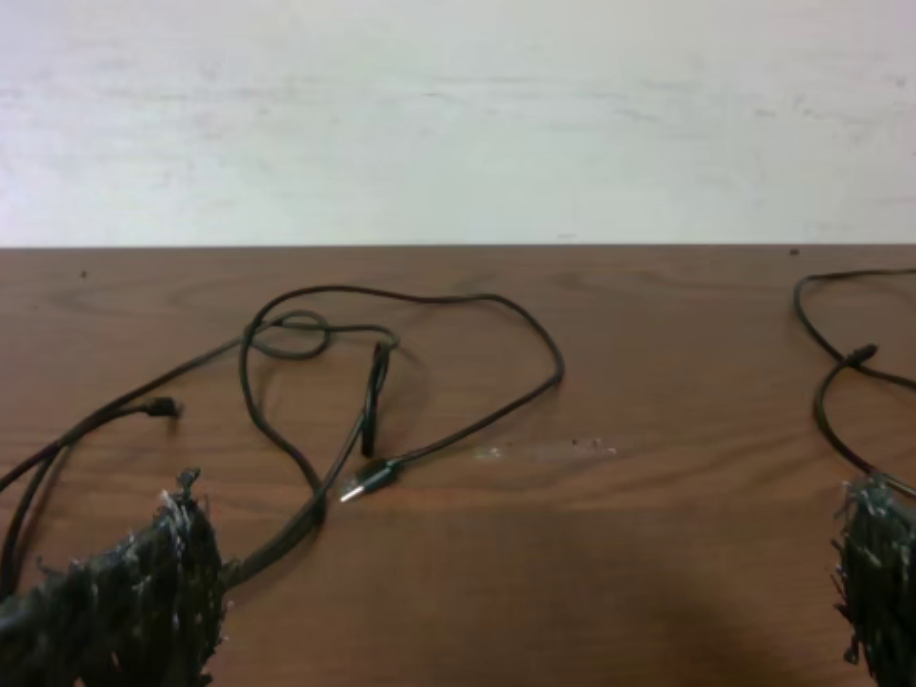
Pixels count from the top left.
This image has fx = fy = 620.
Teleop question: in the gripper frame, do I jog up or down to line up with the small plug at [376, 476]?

down

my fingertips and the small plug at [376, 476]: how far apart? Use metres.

0.26

